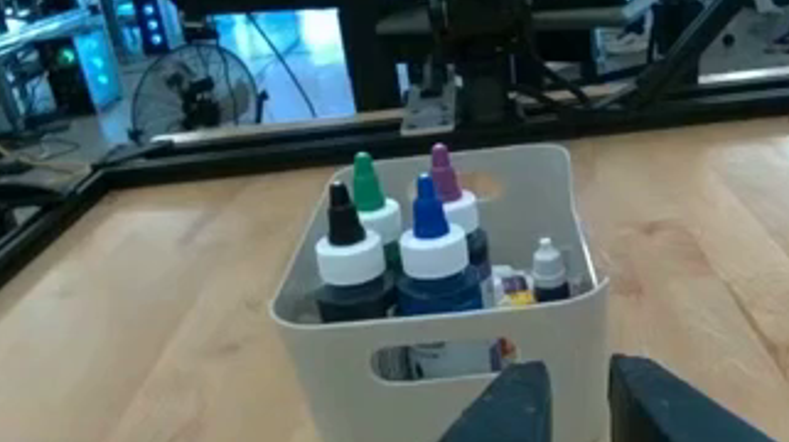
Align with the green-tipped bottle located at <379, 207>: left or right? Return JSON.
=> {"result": "left"}
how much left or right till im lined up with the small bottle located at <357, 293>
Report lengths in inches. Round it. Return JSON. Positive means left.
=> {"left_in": 3}
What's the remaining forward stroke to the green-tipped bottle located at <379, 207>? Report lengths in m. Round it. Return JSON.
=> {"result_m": 0.24}
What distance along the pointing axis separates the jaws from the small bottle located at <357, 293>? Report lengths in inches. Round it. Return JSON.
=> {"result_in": 8}
